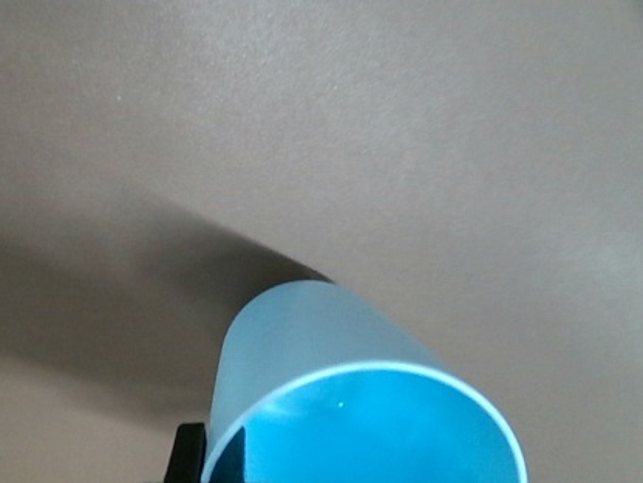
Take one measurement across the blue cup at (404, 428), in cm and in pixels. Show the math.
True size ≈ 7.5 cm
Edges: (218, 371), (524, 465)
Size in the image = √((524 - 218)² + (465 - 371)²) = 320 px
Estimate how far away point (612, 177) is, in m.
0.211
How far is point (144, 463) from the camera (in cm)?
20.9
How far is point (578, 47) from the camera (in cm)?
19.0
